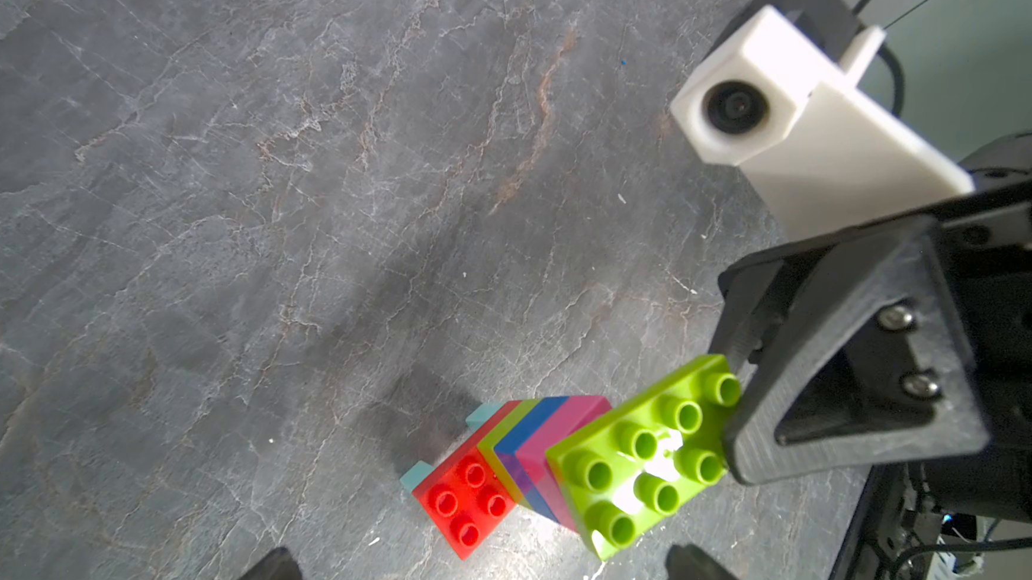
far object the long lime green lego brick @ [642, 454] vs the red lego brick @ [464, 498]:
red lego brick
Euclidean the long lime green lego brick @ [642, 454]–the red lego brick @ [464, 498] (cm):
8.3
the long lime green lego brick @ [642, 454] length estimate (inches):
2.3
